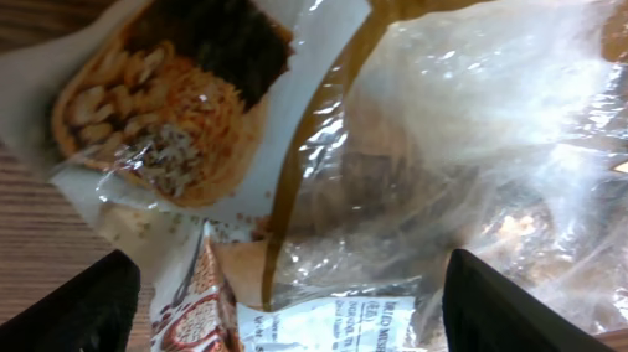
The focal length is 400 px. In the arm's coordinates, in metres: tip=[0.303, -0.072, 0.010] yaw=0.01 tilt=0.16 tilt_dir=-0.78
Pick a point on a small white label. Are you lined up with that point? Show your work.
Small white label: at (328, 321)
Where the gripper would land: (281, 272)
Offset right in the image ≈ 0.009 m
Offset up in the image ≈ -0.001 m
Image right, in the arm's axes = (cos(yaw), sin(yaw)) = (cos(0.01), sin(0.01)) = (1.000, 0.010)
Image up, in the arm's axes = (-sin(yaw), cos(yaw)) = (-0.010, 1.000)
Move = offset right · image right + offset up · image up = 0.009 · (1.000, 0.010) + (-0.001) · (-0.010, 1.000) = (0.009, -0.001) m
Goal = tip + move = (0.303, -0.072) + (0.009, -0.001) = (0.312, -0.073) m
Distance to move = √(0.009² + (-0.001)²) = 0.009 m
Lined up (within 0.02 m)? 0.009 < 0.02, so yes
